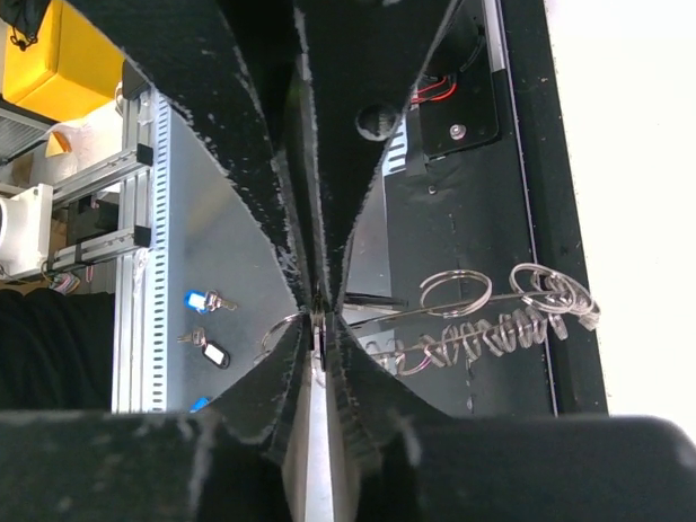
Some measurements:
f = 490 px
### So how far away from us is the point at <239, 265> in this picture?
57.5 cm

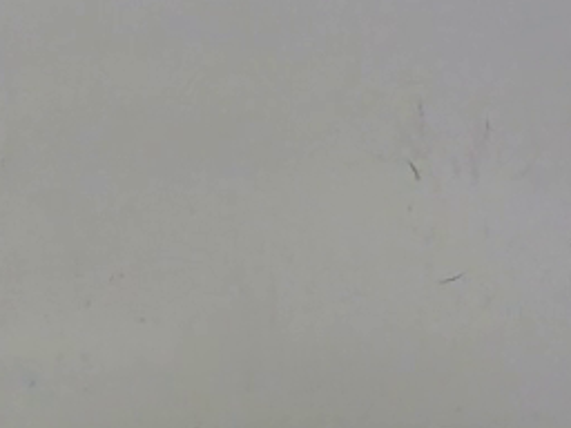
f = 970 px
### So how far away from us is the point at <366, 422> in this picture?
44.1 cm

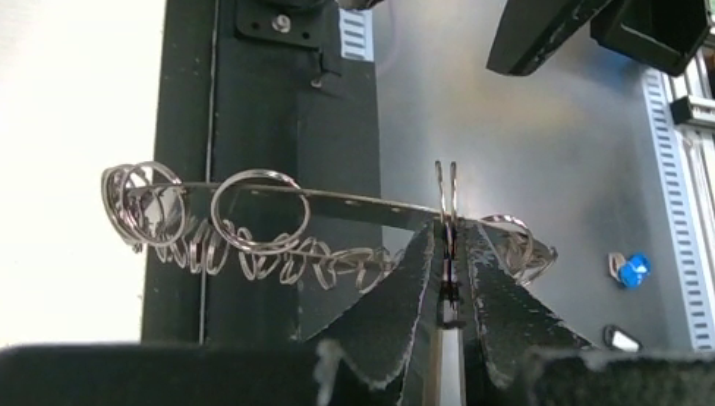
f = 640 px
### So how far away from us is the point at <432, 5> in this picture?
58.4 cm

